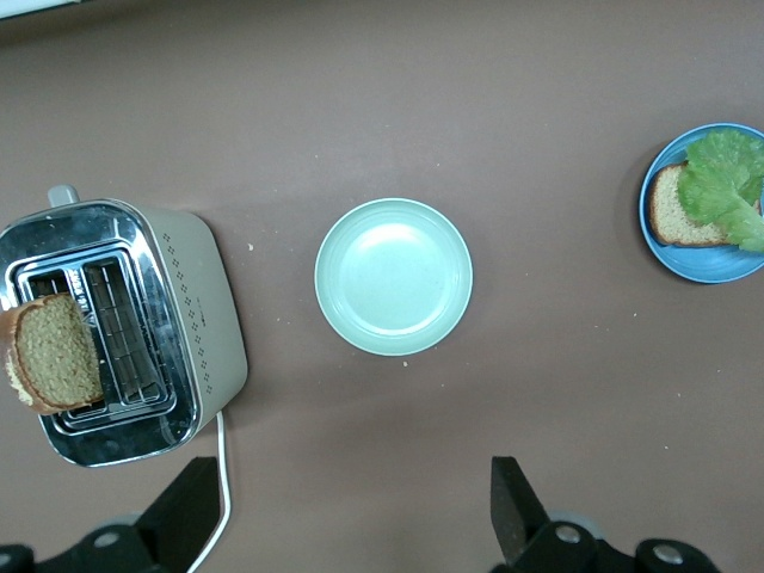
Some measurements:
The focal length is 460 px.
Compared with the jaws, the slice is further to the left in the image.
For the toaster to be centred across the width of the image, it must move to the right.
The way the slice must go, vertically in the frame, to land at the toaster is up.
